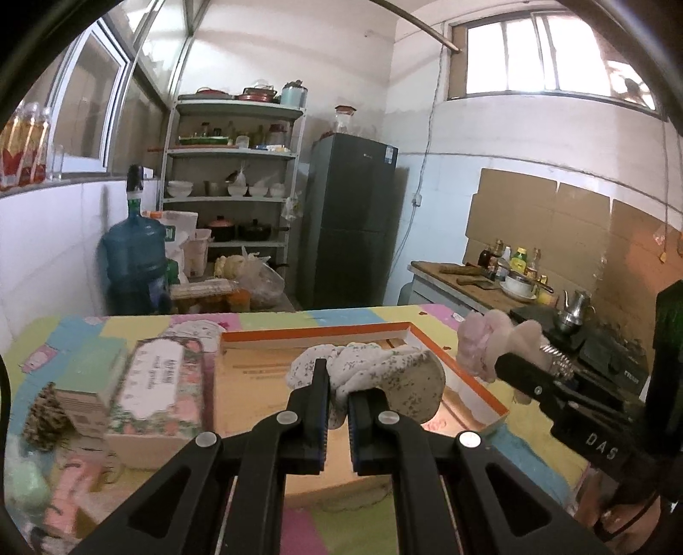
closer one (point (188, 98), point (407, 100)) = point (188, 98)
point (342, 235) depth beyond point (209, 341) (feet) = 5.3
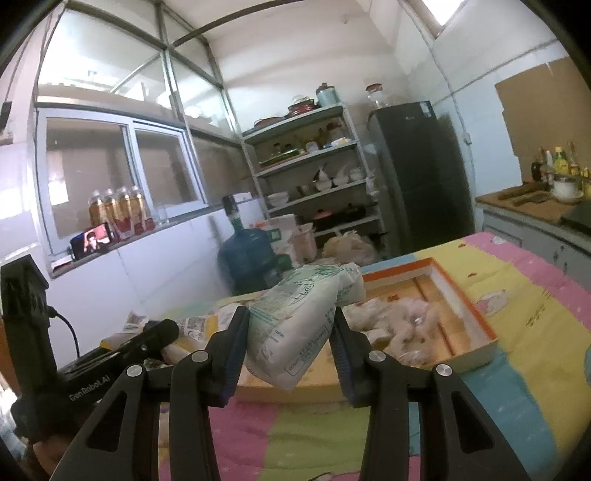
closer one (point (237, 253), point (364, 99)) = point (237, 253)
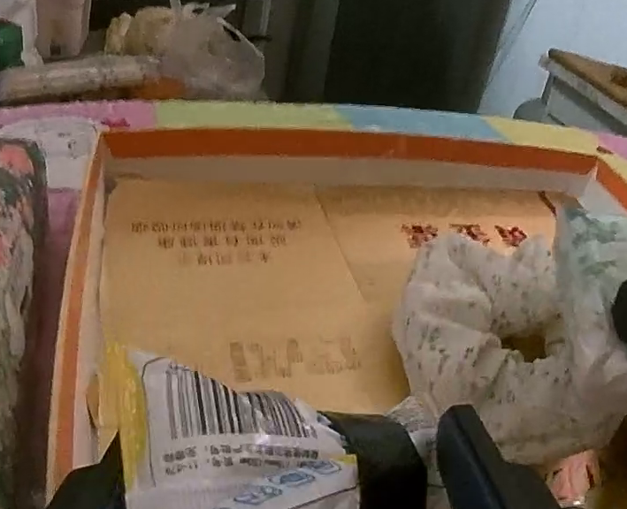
closer one (point (397, 177), point (401, 318)) = point (401, 318)
